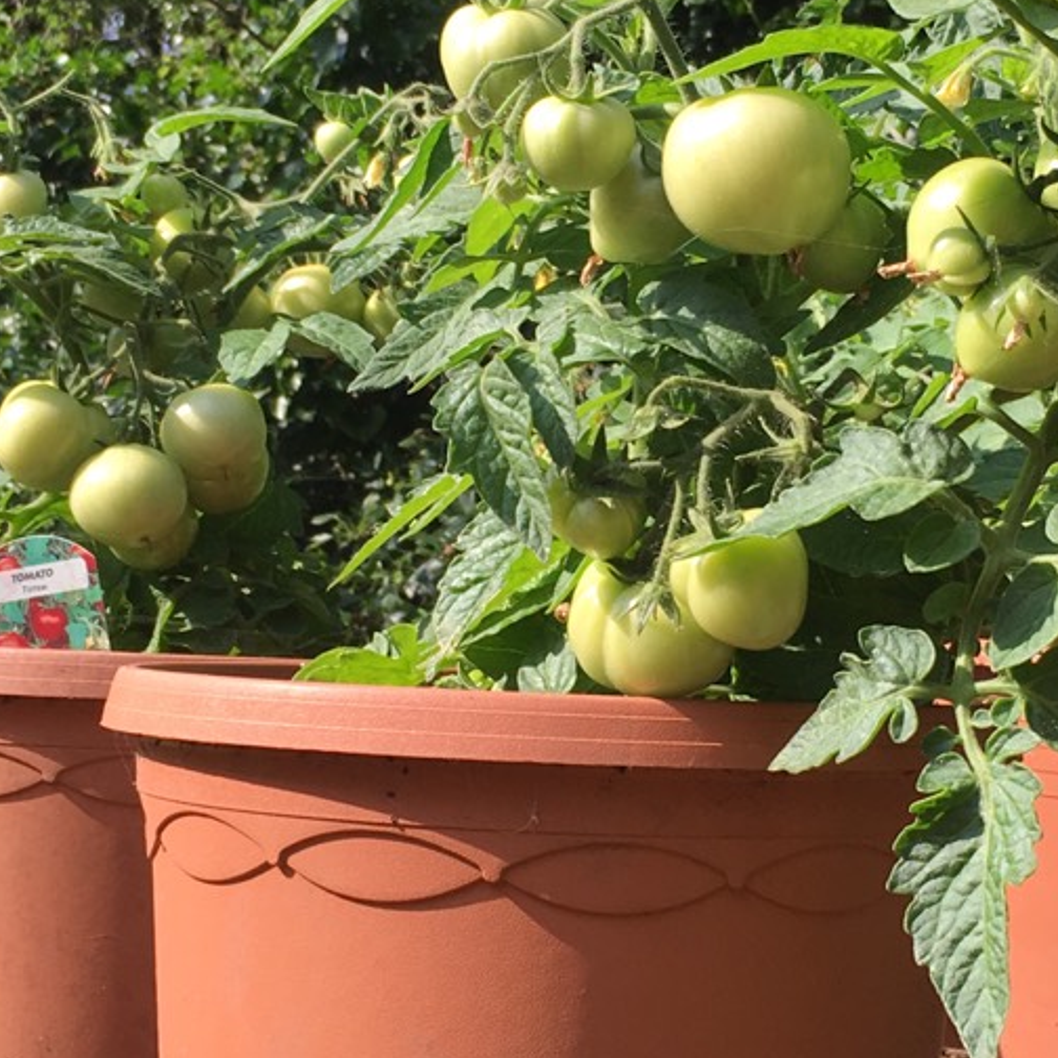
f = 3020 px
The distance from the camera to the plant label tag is 1304 millimeters.
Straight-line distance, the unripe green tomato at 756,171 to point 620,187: 72 millimeters.
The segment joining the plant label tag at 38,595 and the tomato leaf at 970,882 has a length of 543 millimeters.
